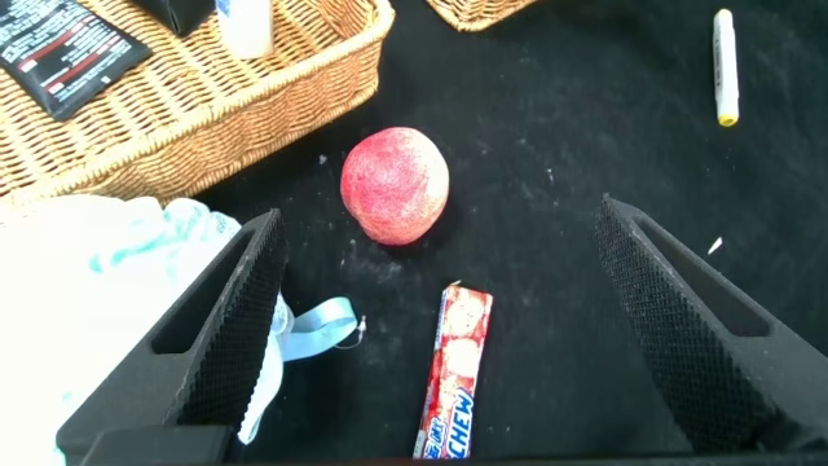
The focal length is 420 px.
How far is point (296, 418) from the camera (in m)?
0.236
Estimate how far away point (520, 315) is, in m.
0.285
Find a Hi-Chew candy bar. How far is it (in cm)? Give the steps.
Pixel: (457, 376)
Edge pixels: (431, 369), (478, 378)
Apparent size = sqrt((478 - 431)^2 + (378 - 369)^2) = 48 px
Actual size: about 2.8 cm
Distance from the camera = focal length * actual size / apparent size = 420 * 2.8 / 48 = 24.5 cm
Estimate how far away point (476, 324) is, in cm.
25.7
